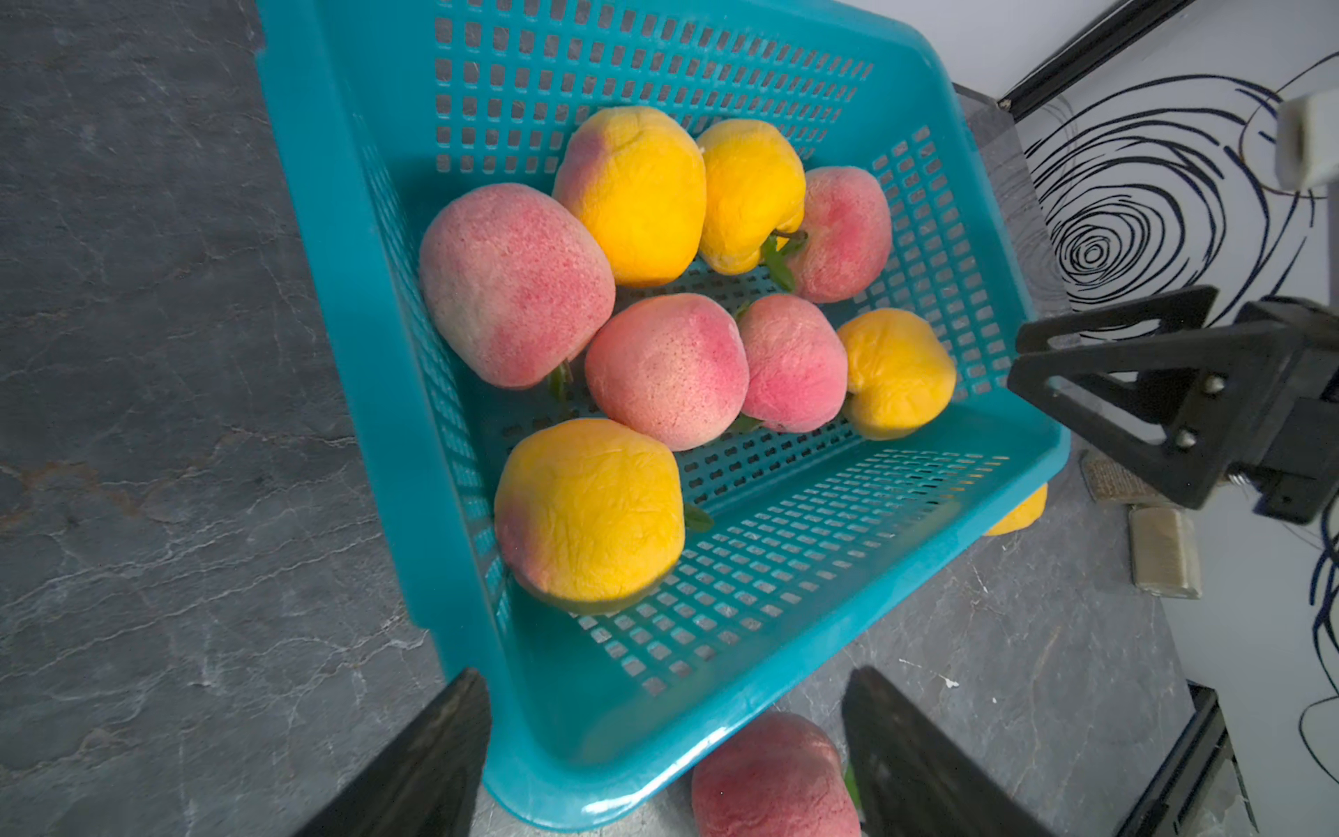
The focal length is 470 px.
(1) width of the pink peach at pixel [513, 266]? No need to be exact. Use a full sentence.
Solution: From the image, the width of the pink peach at pixel [513, 266] is estimated at 6 centimetres.
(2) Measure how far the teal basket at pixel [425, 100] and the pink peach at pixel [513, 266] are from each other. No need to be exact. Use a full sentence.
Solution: Measured point to point, the teal basket at pixel [425, 100] and the pink peach at pixel [513, 266] are 9 centimetres apart.
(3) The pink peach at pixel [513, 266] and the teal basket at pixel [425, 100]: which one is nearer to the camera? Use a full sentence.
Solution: In this photo, of the pink peach at pixel [513, 266] and the teal basket at pixel [425, 100], the one closer to the camera is the pink peach.
